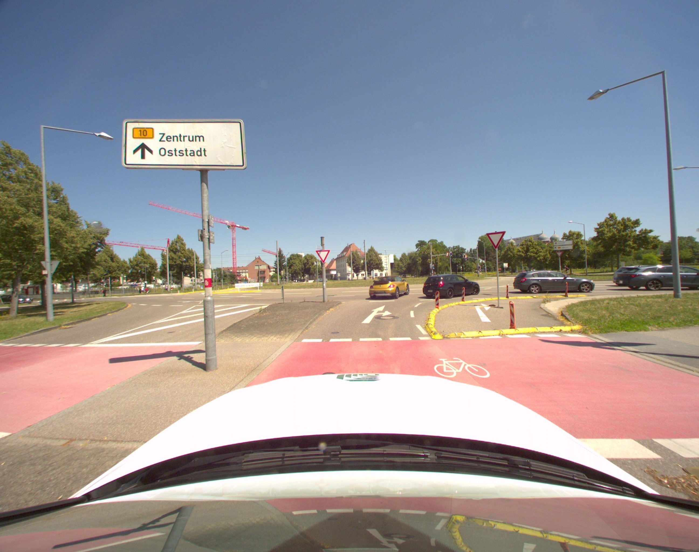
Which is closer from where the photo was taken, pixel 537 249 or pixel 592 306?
pixel 592 306

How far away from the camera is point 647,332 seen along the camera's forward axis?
239 inches

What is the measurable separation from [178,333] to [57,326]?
801cm

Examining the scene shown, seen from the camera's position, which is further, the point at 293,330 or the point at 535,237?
the point at 535,237

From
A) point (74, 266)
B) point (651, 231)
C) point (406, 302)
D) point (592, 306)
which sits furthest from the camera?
point (651, 231)

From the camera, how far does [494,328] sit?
6517 mm

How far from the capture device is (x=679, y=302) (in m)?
9.73

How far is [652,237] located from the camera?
132 ft

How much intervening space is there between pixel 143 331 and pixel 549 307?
48.6 ft

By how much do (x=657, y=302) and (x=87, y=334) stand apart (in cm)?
2079

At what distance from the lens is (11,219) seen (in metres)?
15.1

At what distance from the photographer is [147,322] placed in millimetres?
11683

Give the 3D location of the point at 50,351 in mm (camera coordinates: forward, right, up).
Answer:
(6757, -7855, -1963)

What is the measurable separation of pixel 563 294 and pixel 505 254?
72.7 metres

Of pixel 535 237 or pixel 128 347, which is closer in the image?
pixel 128 347

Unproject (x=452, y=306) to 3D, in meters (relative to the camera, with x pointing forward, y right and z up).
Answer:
(11.24, 4.22, -1.38)

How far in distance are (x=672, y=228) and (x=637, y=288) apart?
7.07 meters

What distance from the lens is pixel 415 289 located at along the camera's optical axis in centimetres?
2274

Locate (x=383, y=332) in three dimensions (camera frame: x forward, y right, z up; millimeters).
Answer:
(6862, 758, -1513)

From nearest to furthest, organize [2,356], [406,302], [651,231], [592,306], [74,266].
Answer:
[2,356] → [592,306] → [406,302] → [74,266] → [651,231]

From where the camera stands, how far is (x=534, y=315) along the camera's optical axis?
348 inches

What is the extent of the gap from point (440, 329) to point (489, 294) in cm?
1117

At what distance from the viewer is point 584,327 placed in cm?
654
